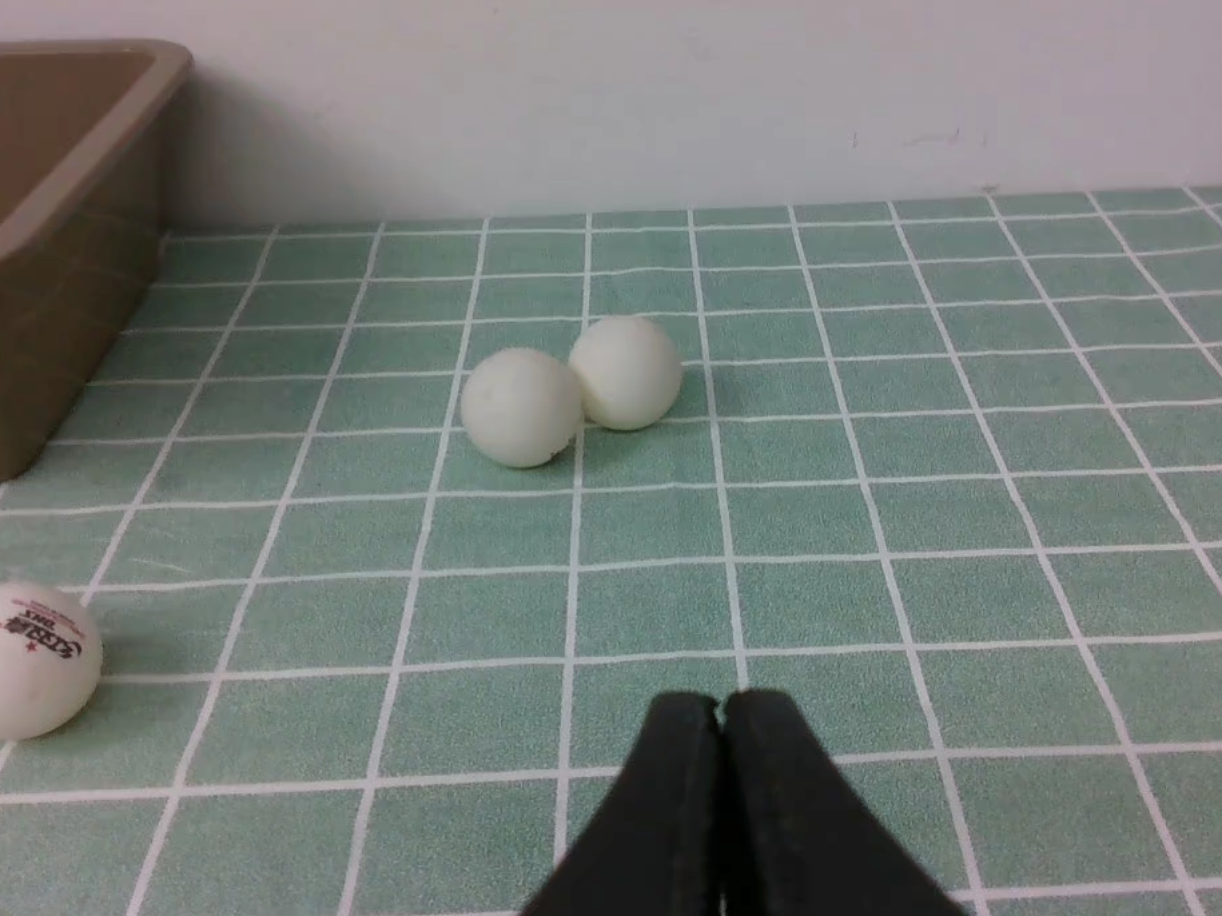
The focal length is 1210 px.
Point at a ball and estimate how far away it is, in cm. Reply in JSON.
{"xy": [18, 649], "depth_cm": 29.7}
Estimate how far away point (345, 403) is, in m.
0.45
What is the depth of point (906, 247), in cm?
54.8
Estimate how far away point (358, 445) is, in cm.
42.6
